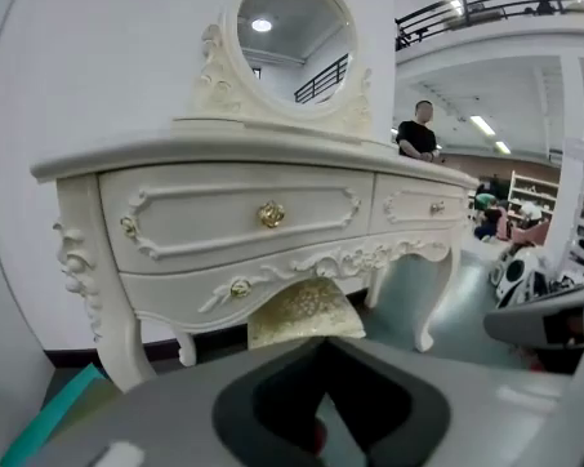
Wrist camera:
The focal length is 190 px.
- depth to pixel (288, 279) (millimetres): 287
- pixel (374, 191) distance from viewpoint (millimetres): 333
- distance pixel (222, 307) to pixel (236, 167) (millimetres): 183
